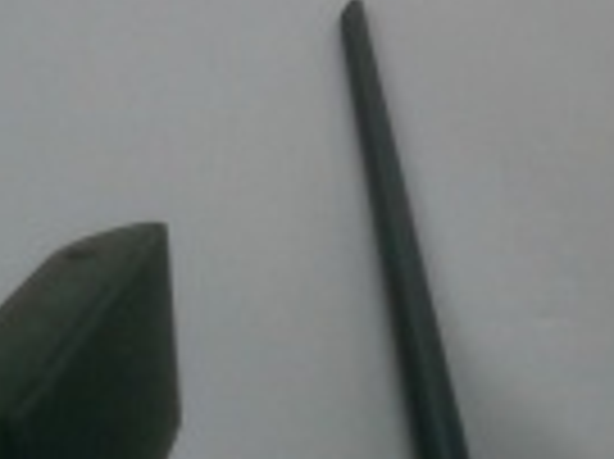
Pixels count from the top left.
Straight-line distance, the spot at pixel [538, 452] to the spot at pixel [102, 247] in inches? 3.3 in.
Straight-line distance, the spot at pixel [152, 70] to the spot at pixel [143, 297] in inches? 3.8 in.
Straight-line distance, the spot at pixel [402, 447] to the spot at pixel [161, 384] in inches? 2.4 in.
